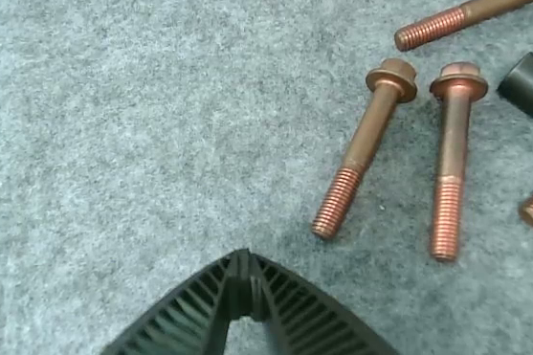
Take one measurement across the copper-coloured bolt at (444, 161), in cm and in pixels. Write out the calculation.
True span ≈ 7.1 cm
Endpoints: (429, 248), (463, 62)
Span in the image = √((463 - 429)² + (248 - 62)²) = 189 px
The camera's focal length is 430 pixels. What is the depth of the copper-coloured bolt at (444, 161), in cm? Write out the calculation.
Depth = focal length × true span / span in the image = 430 × 7.1 / 189 = 16.2 cm
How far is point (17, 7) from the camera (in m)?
0.219
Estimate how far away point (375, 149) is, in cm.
16.5
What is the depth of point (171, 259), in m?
0.165
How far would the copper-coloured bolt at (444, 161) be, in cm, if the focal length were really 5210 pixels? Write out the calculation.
Depth = focal length × true span / span in the image = 5210 × 7.1 / 189 = 195.7 cm
